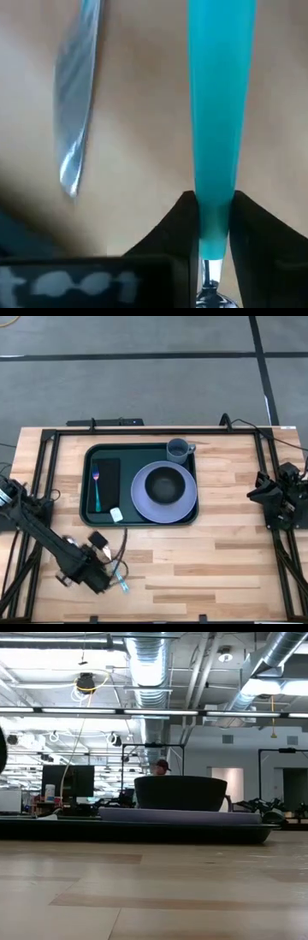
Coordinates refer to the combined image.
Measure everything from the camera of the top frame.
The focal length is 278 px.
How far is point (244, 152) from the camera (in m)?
0.143
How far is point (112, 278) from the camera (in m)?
0.035
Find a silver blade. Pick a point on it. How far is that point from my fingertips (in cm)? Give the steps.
Where the fingertips would meet: at (216, 205), depth ≈ 11.0 cm
Silver blade: at (76, 94), depth ≈ 13.2 cm
Ahead = object depth - fingertip depth = 13.2 - 11.0 = 2.2 cm
Right of the fingertips ≈ -6.5 cm
Down from the fingertips ≈ -4.9 cm
Distance = √(ahead² + right² + down²) = √(2.2² + (-6.5)² + (-4.9)²) = 8.4 cm
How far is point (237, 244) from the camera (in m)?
0.090
